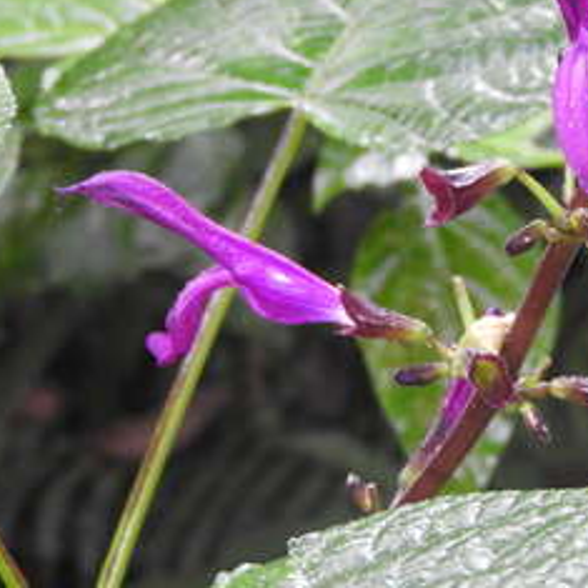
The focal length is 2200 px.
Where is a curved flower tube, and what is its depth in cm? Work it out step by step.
Location: (238, 268)
Edges: (58, 188), (421, 336)
Apparent size = sqrt((421 - 58)^2 + (336 - 188)^2) = 392 px
True size: about 3.8 cm
Distance from the camera = focal length * true size / apparent size = 2200 * 3.8 / 392 = 21.3 cm
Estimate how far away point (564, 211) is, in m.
0.203
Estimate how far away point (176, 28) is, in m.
0.284
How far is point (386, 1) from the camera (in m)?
0.275
